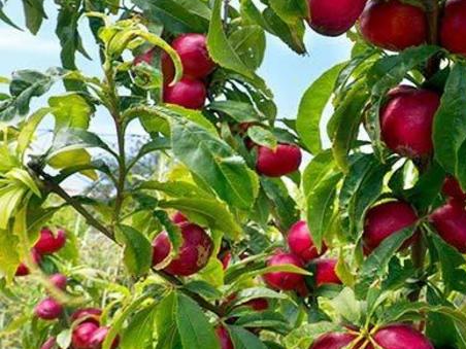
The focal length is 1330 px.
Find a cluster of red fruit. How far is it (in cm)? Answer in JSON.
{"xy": [191, 70], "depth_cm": 110.8}
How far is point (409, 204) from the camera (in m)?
0.908
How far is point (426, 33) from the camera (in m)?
0.886
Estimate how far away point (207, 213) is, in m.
0.997
